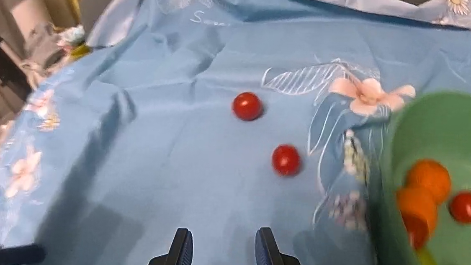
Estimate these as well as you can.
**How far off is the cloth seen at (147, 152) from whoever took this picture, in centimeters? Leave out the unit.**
28.1

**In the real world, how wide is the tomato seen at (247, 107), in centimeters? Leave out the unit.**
3.0

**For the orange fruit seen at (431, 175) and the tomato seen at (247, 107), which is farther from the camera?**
tomato

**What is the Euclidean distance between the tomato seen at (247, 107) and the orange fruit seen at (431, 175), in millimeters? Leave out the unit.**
190

